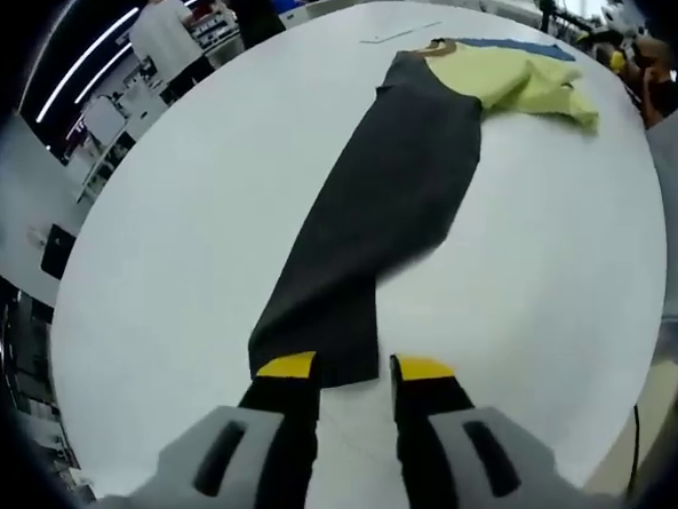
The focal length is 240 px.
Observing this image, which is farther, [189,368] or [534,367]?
[189,368]

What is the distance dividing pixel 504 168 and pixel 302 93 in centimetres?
27.4

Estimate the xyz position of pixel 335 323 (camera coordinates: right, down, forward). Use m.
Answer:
(-0.002, 0.043, 0.146)

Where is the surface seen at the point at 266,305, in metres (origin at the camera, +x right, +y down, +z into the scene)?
(-0.051, 0.036, 0.162)

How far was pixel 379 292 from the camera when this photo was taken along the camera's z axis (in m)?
0.147

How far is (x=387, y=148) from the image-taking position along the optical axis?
0.190 meters

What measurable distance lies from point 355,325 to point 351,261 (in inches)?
1.64

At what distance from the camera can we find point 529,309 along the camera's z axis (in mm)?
115

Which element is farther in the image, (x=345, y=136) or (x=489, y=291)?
(x=345, y=136)

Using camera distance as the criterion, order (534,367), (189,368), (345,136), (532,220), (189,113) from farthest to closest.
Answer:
(189,113) → (345,136) → (189,368) → (532,220) → (534,367)

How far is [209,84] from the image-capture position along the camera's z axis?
1.630ft

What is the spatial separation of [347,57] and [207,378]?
47.7 centimetres

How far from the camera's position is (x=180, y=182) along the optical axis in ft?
0.897

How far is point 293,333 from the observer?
0.150m

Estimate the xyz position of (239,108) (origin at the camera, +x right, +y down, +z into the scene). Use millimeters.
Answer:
(-168, -240, 320)

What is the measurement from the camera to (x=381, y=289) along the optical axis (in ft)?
0.481

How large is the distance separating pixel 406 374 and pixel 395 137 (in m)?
0.187

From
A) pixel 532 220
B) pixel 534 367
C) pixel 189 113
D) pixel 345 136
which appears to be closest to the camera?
pixel 534 367

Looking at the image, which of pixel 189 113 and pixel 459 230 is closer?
pixel 459 230

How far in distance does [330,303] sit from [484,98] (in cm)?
24.7

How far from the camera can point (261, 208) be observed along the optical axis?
7.94 inches

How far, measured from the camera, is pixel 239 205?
0.212m

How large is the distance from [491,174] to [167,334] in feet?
1.049
